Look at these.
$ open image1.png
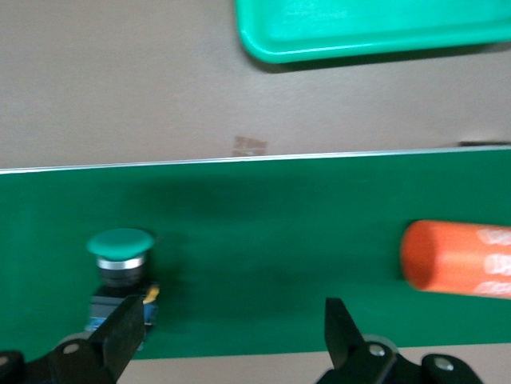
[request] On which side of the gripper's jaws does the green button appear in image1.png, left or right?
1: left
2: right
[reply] 1
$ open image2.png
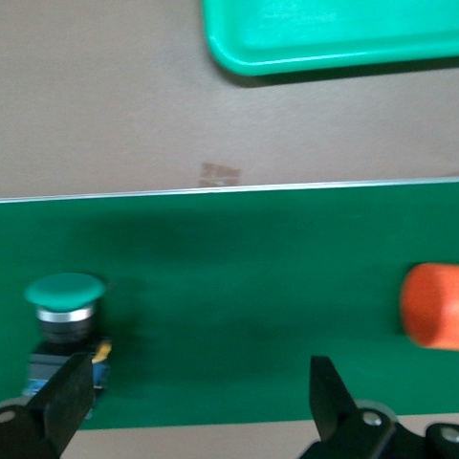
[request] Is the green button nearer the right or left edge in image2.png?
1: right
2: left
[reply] 2
